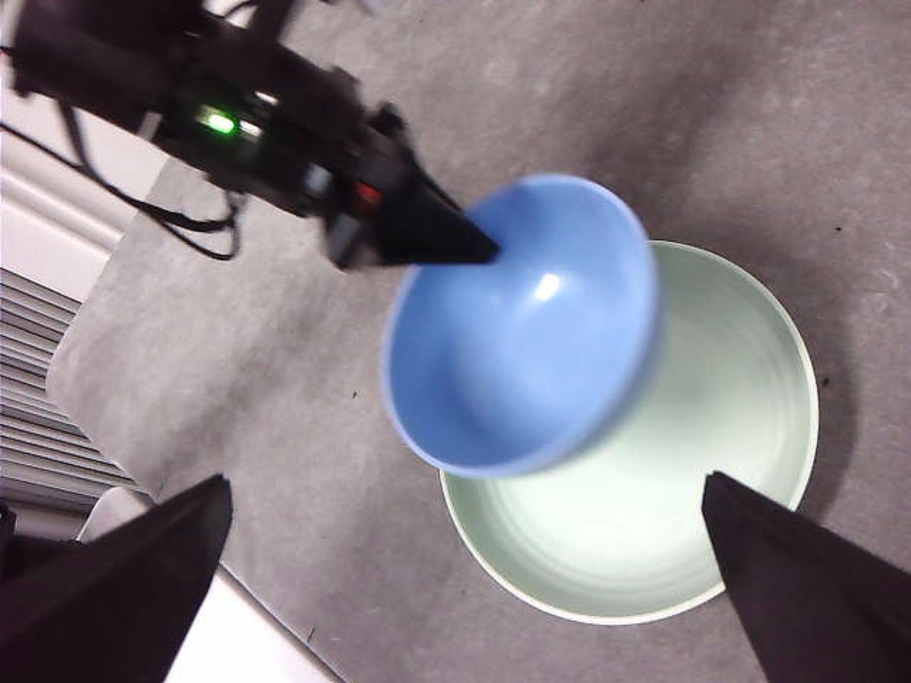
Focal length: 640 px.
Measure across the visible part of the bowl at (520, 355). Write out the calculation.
True span ≈ 14.2 cm
Opposite edges: (413, 450), (635, 217)
Span in the image = √((635 - 413)² + (450 - 217)²) = 322 px
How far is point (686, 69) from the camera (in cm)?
41.5
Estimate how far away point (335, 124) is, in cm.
26.8
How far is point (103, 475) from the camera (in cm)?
131.9
